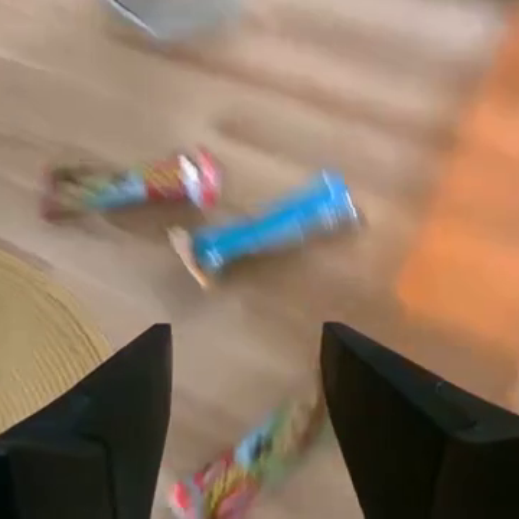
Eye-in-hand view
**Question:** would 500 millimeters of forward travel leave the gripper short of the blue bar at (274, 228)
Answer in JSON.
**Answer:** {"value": false}

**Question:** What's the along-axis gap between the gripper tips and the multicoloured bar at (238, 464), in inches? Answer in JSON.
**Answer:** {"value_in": 5.2}

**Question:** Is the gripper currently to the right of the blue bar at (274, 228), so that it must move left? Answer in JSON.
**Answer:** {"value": false}

